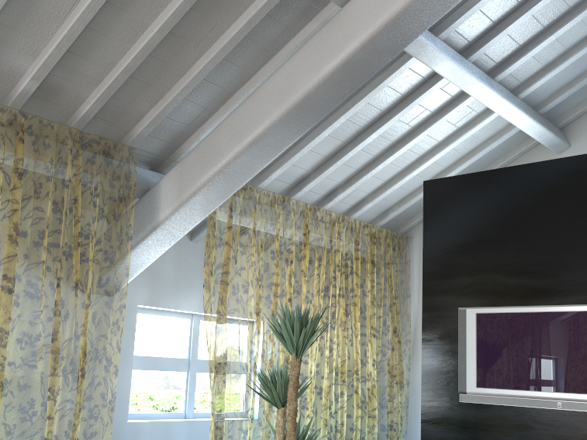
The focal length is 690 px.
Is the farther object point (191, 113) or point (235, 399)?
point (235, 399)

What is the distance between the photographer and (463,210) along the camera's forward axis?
498 centimetres

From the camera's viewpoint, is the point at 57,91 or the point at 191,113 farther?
the point at 191,113

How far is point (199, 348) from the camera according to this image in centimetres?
621

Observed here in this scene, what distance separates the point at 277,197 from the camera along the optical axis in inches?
460

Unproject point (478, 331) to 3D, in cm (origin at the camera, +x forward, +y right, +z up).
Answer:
(467, 125, -75)

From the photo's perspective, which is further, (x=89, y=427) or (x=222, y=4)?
(x=89, y=427)

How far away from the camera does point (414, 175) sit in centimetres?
627

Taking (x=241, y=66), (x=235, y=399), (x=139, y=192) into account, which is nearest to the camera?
(x=241, y=66)

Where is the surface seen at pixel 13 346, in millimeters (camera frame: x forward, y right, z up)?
(8727, -3613, -1636)

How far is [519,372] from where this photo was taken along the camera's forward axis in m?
4.43

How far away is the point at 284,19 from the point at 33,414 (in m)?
6.77

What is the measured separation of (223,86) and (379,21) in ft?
4.21

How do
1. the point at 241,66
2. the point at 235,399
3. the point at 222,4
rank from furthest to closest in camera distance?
the point at 235,399 > the point at 241,66 > the point at 222,4

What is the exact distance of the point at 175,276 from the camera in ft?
19.3

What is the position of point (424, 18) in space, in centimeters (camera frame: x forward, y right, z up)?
(378, 71, 109)

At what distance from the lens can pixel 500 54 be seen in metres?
5.24

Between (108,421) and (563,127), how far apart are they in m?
6.73

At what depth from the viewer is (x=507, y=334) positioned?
4.53 meters

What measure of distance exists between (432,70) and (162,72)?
2035 mm

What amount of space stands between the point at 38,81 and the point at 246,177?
141 cm

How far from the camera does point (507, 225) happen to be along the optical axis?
15.6ft

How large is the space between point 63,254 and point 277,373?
5.79 metres
